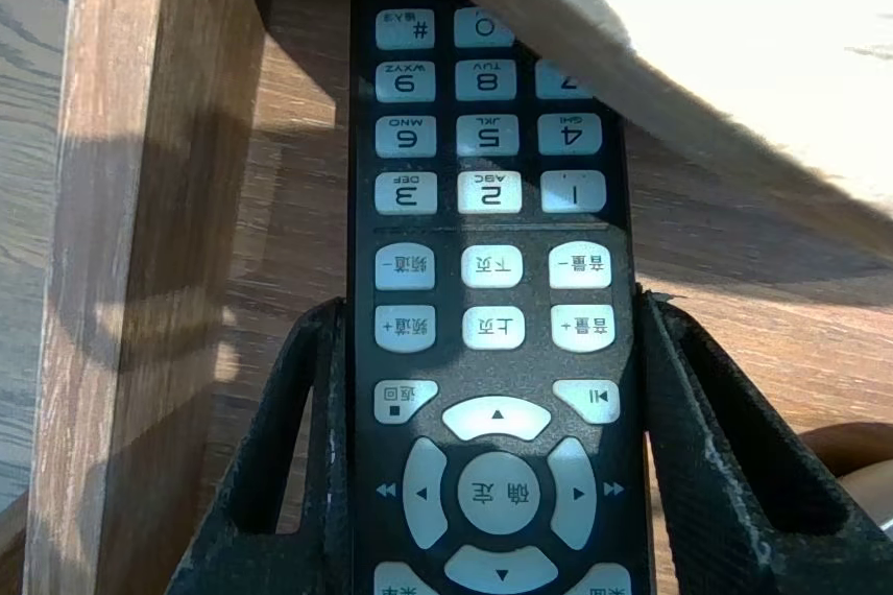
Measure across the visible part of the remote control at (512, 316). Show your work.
True size: about 3.7 cm
Edges: (349, 321), (633, 314)
Size in pixels = sqrt((633 - 349)^2 + (321 - 314)^2) = 284 px
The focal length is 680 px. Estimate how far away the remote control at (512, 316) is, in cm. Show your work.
Distance = focal length * true size / size in pixels = 680 * 3.7 / 284 = 8.9 cm
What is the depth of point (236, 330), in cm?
17.1
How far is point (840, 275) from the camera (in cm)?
15.6
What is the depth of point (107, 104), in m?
0.095
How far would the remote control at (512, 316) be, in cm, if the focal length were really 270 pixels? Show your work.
Distance = focal length * true size / size in pixels = 270 * 3.7 / 284 = 3.5 cm
